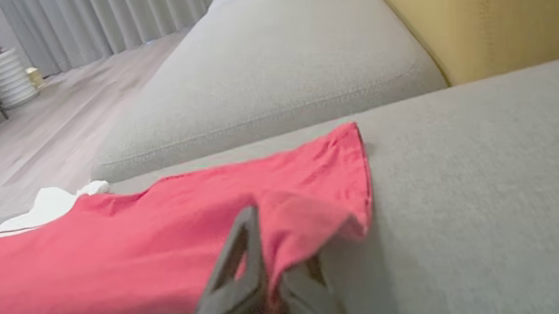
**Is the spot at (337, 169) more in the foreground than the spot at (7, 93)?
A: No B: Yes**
B: Yes

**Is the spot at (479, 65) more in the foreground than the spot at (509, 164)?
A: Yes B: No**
B: No

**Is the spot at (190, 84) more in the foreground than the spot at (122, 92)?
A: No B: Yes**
B: Yes

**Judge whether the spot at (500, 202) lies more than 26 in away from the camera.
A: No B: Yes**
A: No

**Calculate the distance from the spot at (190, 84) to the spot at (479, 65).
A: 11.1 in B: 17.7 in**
B: 17.7 in

